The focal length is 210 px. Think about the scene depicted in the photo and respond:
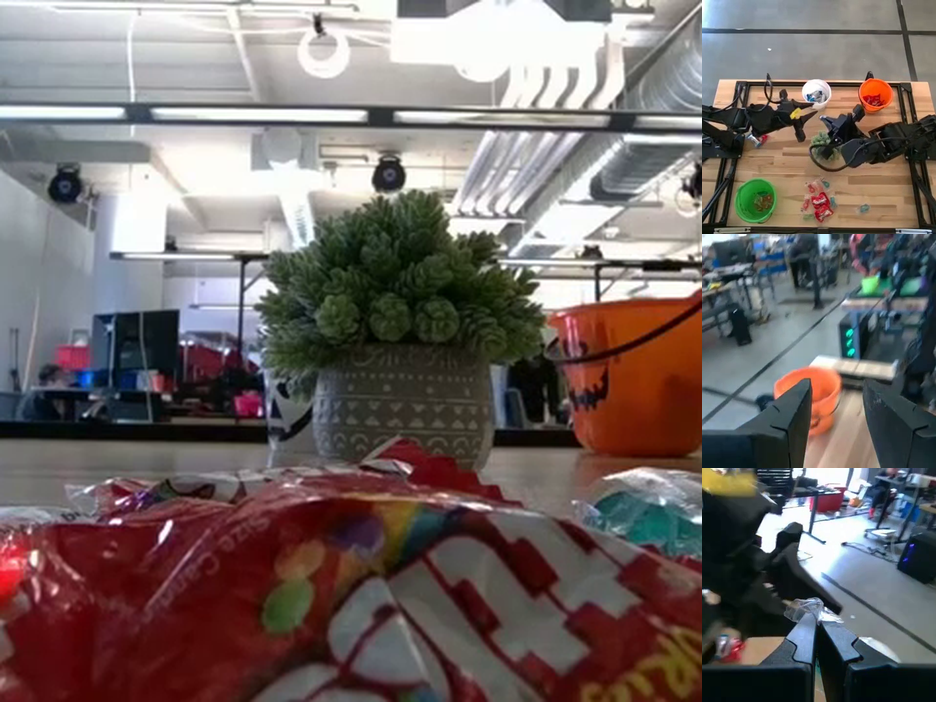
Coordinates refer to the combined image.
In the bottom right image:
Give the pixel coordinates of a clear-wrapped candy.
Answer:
(808, 607)

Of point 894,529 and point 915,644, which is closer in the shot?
point 915,644

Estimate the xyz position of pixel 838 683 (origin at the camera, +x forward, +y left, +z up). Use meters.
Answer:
(0.068, -0.006, -0.032)

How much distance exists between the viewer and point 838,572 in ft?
9.246

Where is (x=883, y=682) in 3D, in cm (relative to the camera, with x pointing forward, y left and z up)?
(4.1, -1.2, -1.8)

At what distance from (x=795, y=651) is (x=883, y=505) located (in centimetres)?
486.9

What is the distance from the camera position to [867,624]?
6.908 feet

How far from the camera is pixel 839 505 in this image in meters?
4.975

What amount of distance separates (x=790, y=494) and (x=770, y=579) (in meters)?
2.494

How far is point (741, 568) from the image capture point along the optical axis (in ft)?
0.592

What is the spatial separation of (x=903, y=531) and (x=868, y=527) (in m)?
0.850

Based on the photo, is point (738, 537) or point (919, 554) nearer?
point (738, 537)

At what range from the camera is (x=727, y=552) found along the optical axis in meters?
0.172

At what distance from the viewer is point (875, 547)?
12.171 ft

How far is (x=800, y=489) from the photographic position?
266.2 cm

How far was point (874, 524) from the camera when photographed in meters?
4.728

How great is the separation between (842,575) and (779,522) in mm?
1751

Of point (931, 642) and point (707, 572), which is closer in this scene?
point (707, 572)
